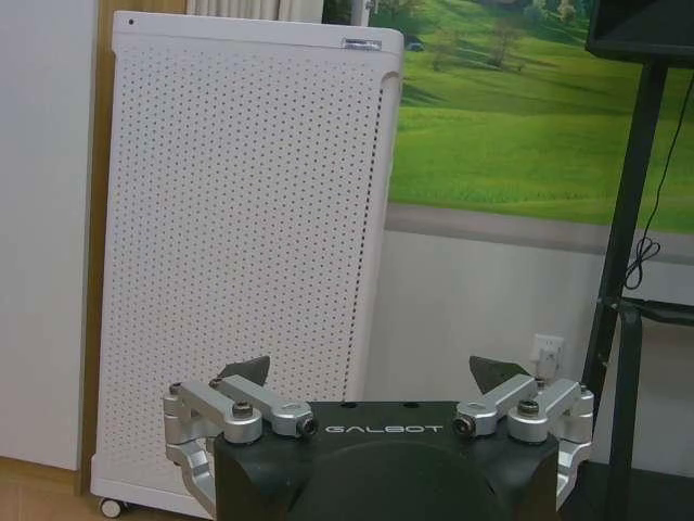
The distance from the camera to the white perforated appliance at column 243, row 250 comes out to 82.4 cm.
Of the point at column 283, row 239 and the point at column 458, row 378, the shallower in depth is the point at column 283, row 239.
From the lens, the point at column 389, row 198 is about 126.5 cm away.
Relative to the camera, the point at column 543, row 27 sits at a depth of 117.2 cm.
The distance between the lens and the point at column 182, row 218 is 83.3 cm.
